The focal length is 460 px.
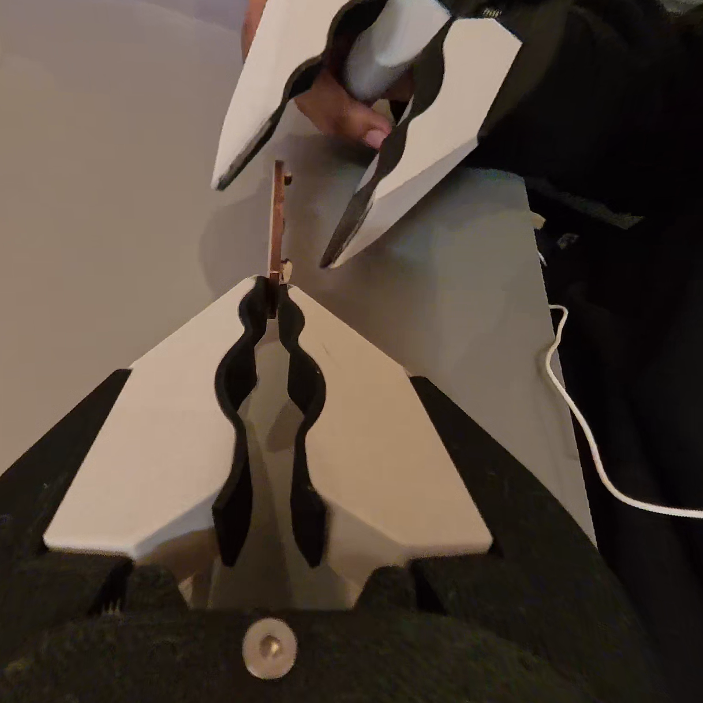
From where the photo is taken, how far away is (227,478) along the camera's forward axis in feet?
0.24

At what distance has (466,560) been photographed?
68 millimetres

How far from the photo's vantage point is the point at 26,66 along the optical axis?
0.22 metres

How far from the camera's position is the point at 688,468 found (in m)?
0.20

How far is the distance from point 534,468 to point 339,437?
0.15 metres

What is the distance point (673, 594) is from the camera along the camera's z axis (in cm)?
19.4

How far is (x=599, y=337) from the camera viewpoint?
0.25 metres

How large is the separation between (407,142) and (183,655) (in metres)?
0.14

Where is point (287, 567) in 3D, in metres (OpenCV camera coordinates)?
(-0.023, 0.071, 0.157)

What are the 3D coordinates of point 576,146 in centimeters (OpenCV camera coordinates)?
(12.7, -12.2, 29.3)

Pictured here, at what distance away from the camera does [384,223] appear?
15.0 centimetres

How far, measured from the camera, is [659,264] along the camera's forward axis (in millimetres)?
246

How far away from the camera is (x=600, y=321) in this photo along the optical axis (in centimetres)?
25.4

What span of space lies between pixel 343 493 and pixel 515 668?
2.9cm

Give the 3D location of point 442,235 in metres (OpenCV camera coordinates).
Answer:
(0.047, -0.065, 0.265)
